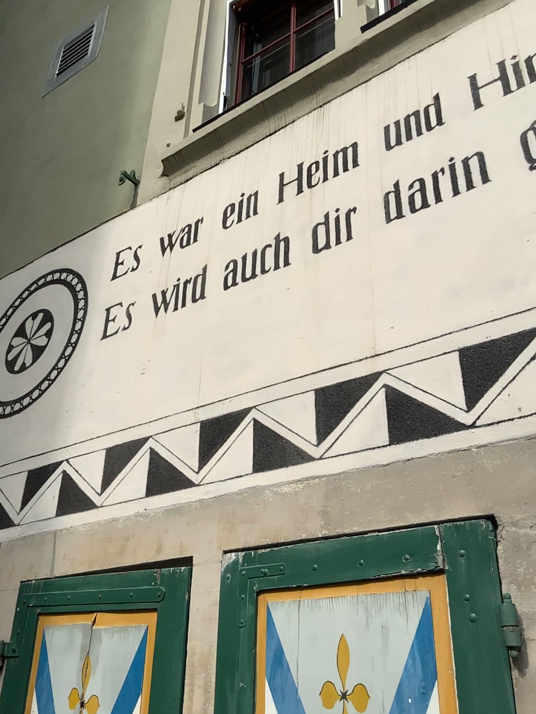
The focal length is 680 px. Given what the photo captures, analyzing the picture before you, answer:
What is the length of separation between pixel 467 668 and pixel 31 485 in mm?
1609

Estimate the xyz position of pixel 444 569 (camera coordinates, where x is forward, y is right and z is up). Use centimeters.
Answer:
(144, 37, -45)

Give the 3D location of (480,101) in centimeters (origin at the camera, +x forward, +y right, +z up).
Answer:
(189, 59, 71)

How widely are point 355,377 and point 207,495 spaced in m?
0.53

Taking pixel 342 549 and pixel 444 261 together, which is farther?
pixel 444 261

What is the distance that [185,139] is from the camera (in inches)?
107

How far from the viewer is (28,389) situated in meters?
2.68

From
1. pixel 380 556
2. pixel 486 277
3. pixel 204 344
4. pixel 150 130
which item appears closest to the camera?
pixel 380 556

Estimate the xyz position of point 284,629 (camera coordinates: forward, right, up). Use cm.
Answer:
(160, 4, -64)

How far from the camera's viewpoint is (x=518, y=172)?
172cm

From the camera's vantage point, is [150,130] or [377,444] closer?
[377,444]

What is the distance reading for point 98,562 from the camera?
6.74 ft

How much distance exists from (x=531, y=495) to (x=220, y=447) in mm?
872

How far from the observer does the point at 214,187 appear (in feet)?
8.26

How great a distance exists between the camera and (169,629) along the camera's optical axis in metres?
1.79

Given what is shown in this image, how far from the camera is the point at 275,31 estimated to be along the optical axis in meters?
3.15

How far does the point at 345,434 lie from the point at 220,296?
0.72m

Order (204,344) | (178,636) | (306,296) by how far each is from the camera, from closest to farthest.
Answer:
(178,636), (306,296), (204,344)

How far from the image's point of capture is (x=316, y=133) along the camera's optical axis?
2281 millimetres

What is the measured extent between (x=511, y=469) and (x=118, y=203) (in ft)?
6.71

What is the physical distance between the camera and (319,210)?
6.91 ft

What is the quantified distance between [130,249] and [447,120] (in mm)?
1290

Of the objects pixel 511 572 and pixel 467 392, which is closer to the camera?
pixel 511 572
